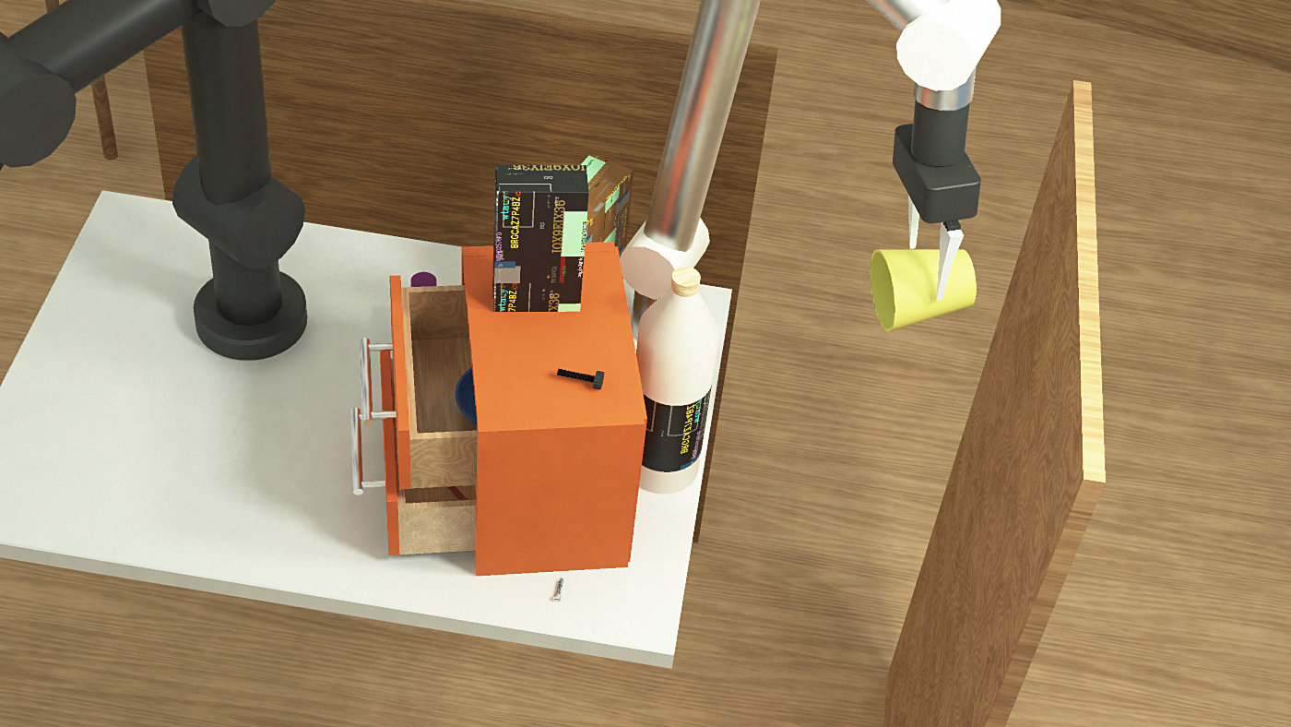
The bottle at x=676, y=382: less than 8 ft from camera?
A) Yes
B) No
A)
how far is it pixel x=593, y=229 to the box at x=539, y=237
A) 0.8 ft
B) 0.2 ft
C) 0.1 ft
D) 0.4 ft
A)
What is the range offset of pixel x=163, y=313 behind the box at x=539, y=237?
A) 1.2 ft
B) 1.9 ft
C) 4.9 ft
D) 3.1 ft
A)
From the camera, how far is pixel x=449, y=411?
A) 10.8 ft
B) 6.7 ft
B)
